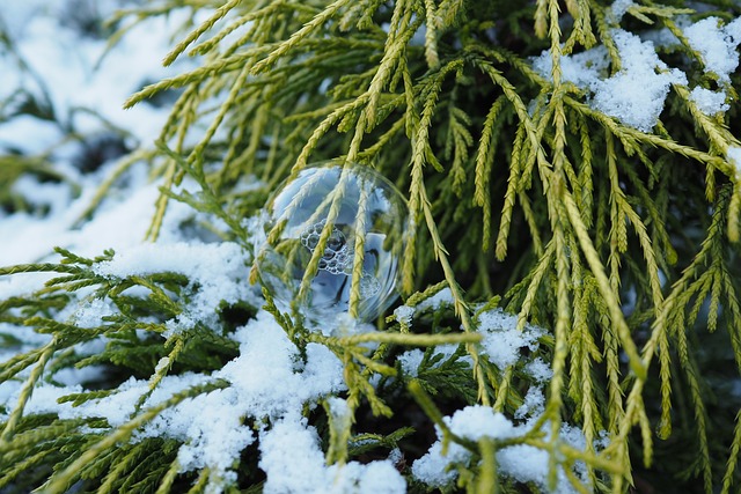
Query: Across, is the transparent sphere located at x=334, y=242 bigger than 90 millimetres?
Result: No.
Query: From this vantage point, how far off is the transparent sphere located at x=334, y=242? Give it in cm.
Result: Maybe 22.2 centimetres.
